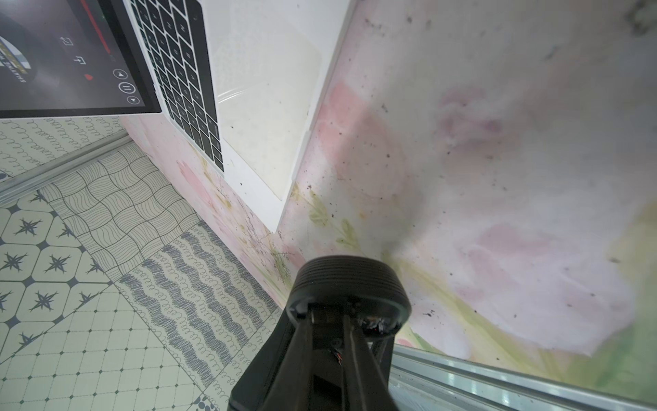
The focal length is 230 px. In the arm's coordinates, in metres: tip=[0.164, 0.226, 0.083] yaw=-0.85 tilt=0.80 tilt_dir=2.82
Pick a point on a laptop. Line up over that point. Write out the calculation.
Laptop: at (224, 64)
Spot straight below the gripper: (341, 313)
Error right in the image ≈ -0.144 m
Error up in the image ≈ 0.048 m
Image right, in the arm's axes = (cos(yaw), sin(yaw)) = (cos(-0.85), sin(-0.85)) = (0.660, -0.751)
Image up, in the arm's axes = (-sin(yaw), cos(yaw)) = (0.751, 0.660)
Move = error right × image right + error up × image up = -0.144 × (0.660, -0.751) + 0.048 × (0.751, 0.660) = (-0.059, 0.140) m
Goal = tip + move = (0.164, 0.226) + (-0.059, 0.140) = (0.105, 0.366) m
Distance to move = √((-0.059)² + 0.140²) = 0.152 m
Lined up before moving (within 0.02 m)? 0.152 ≥ 0.02, so no
